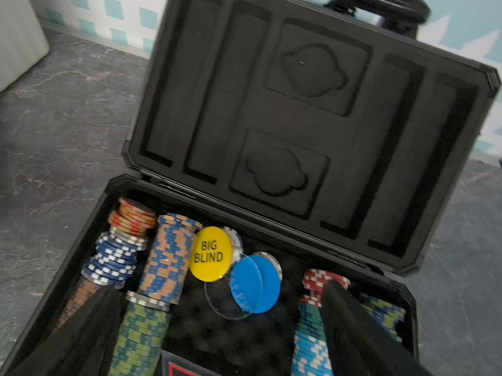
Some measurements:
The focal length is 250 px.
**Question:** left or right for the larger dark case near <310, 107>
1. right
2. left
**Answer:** 1

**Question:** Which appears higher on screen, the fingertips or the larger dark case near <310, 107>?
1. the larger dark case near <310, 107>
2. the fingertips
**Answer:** 1

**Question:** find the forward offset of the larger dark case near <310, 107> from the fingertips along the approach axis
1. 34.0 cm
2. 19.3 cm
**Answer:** 2

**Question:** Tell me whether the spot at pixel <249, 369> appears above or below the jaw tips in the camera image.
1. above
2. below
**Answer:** 2

